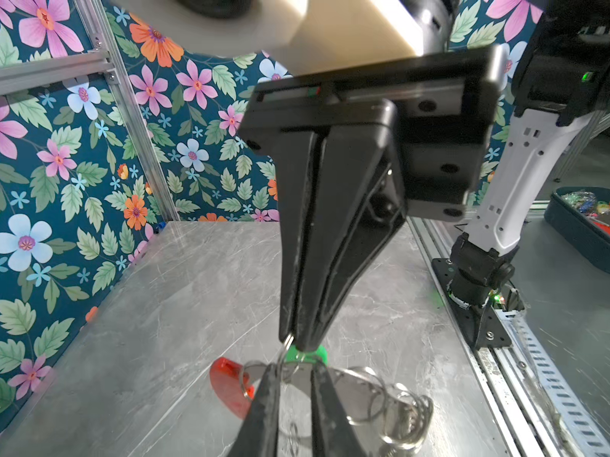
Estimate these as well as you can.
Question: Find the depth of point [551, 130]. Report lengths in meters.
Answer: 0.316 meters

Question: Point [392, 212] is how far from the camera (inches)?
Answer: 4.8 inches

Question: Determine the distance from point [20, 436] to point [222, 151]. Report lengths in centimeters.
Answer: 63.0 centimeters

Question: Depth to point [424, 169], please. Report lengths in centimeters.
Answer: 11.4 centimeters

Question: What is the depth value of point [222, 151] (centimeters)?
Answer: 70.8 centimeters

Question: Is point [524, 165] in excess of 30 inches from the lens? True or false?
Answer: False

